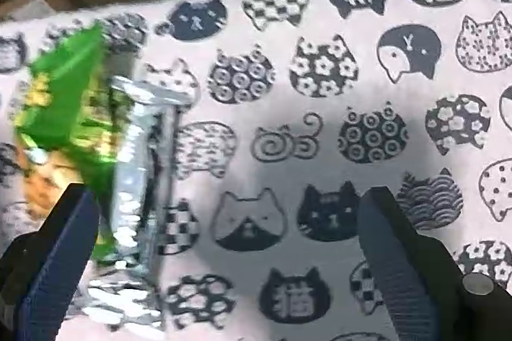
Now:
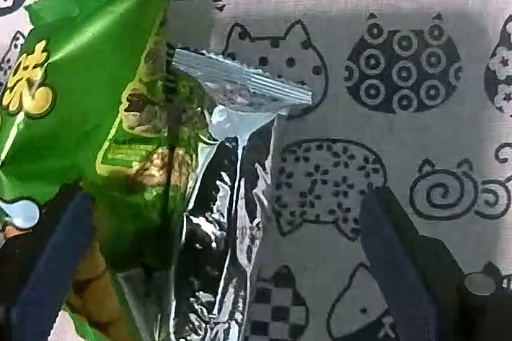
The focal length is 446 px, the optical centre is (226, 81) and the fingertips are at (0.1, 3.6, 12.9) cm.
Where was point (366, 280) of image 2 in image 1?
[230, 201]
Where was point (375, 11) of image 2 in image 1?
[220, 47]
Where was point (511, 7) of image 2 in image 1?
[302, 33]
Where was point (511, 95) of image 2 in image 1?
[308, 84]
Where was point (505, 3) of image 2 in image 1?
[297, 31]
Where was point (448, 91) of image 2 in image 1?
[268, 87]
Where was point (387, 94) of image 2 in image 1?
[232, 93]
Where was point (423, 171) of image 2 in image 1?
[258, 134]
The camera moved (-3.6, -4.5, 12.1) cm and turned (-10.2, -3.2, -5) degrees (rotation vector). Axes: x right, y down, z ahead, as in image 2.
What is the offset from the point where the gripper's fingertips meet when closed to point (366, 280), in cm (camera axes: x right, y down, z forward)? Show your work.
Match in image 1: (230, 201)
Lens distortion: too large to triangulate
Depth by eye: about 13.9 cm
Right of the camera: about 4.9 cm
Down from the camera: about 6.9 cm
Offset = (right, down, depth) - fingertips = (4.9, 6.9, 13.9) - (0.1, 3.6, 12.9) = (4.8, 3.3, 1.0) cm
Would closing now pinch that exact spot? no
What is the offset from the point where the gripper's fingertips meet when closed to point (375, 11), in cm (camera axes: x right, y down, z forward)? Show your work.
Match in image 1: (220, 47)
Lens distortion: small
Without the rotation = (220, 47) rotated by (10.2, 3.2, 5) degrees = (252, -34)
Disparity in x = 252 - 375 = -123 px
Pixels from centre = 252 - 226 = 26 px
Depth = (focal length * move right - pixels from centre * move ahead) / disparity = (446 * (-3.6) - 26 * 12.1) / (-123) = (-1605.6 - 314.6) / (-123) = -1920.2 / (-123) = 15.6 cm
Right of the camera: about 5.5 cm
Down from the camera: about -2.6 cm
Offset = (right, down, depth) - fingertips = (5.5, -2.6, 15.6) - (0.1, 3.6, 12.9) = (5.4, -6.2, 2.7) cm
Would closing now pinch that exact spot? no
